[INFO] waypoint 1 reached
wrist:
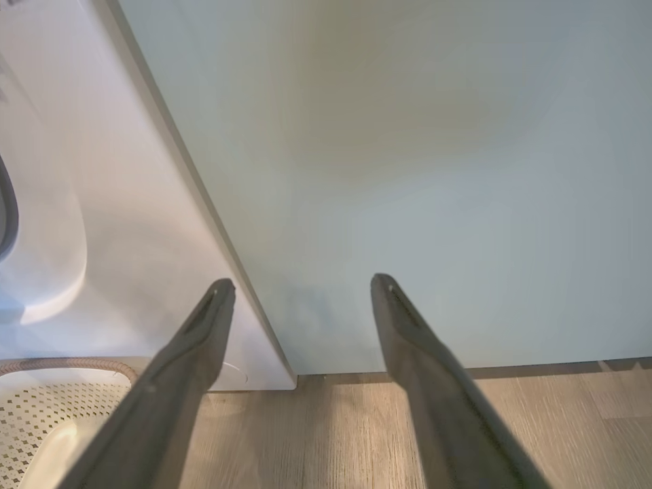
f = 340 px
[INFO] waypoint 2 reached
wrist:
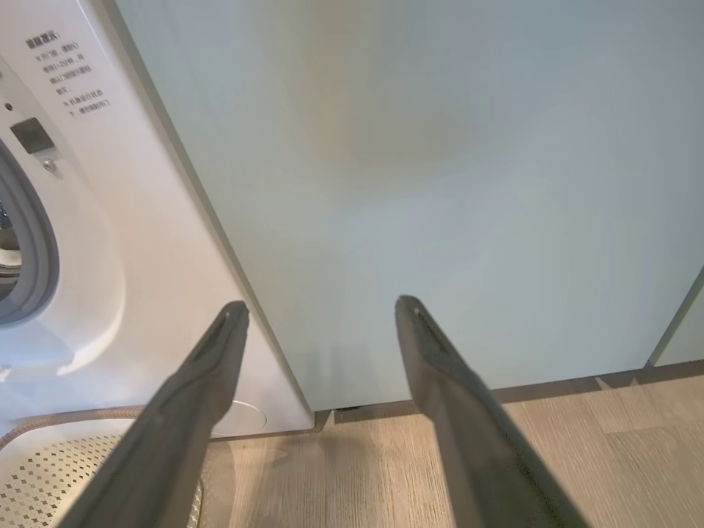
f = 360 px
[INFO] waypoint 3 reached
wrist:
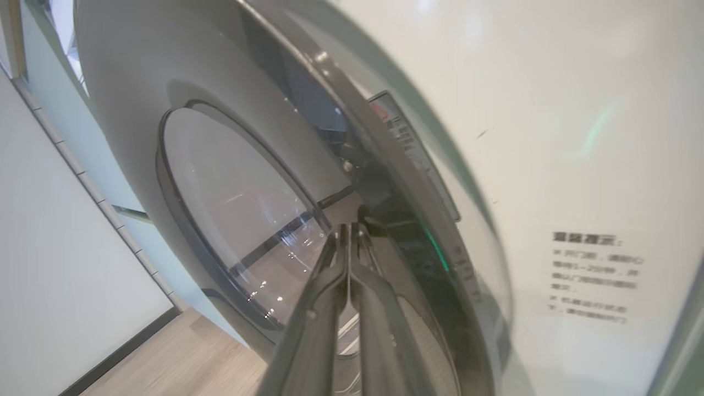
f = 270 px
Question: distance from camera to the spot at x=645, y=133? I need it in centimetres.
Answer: Maybe 6.8cm.

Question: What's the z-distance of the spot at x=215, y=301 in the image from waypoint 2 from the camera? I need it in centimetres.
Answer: About 32.8cm.

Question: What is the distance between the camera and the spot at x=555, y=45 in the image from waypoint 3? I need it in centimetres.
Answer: Somewhere near 6.8cm.

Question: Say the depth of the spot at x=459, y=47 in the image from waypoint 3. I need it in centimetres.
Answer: The camera is 7.9cm from the spot at x=459, y=47 in the image from waypoint 3.

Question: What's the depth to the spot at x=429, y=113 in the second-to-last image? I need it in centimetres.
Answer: Its depth is about 23.3cm.

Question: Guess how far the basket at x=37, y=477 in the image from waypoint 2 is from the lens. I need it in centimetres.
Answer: The basket at x=37, y=477 in the image from waypoint 2 sits about 47.0cm away.

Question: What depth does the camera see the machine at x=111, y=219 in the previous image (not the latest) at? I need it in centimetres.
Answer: 26.2cm.

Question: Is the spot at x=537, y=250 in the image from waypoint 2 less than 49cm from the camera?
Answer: Yep.

